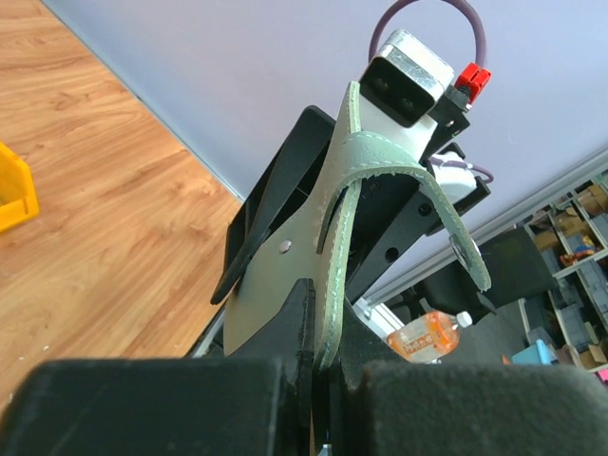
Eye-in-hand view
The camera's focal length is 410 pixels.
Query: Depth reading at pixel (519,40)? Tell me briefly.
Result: 684 millimeters.
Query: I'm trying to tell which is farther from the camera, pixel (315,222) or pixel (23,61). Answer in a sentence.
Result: Pixel (23,61) is further away.
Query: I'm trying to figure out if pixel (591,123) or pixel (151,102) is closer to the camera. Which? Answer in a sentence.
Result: I'd say pixel (591,123).
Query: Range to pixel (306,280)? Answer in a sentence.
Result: That's 136 millimeters.
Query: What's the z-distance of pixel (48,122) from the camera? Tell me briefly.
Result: Depth: 666 millimeters.
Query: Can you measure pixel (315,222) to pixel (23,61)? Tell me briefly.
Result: 775 millimeters or so.
